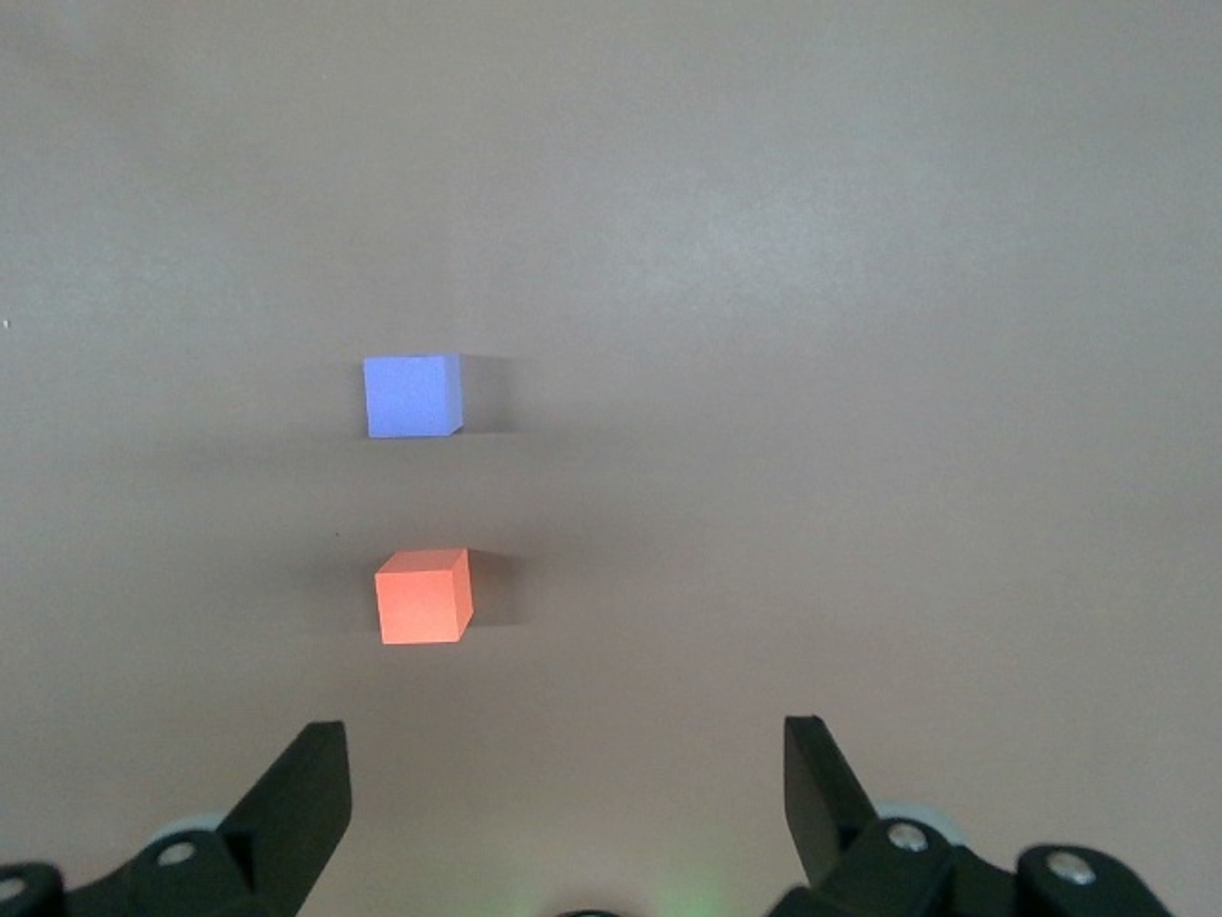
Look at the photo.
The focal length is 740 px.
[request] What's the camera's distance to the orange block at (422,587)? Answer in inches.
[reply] About 23 in.
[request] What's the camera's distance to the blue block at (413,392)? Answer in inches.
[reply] About 22 in.
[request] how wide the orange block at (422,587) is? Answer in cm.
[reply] About 7 cm.
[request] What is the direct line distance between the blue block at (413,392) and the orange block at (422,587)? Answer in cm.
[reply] About 15 cm.
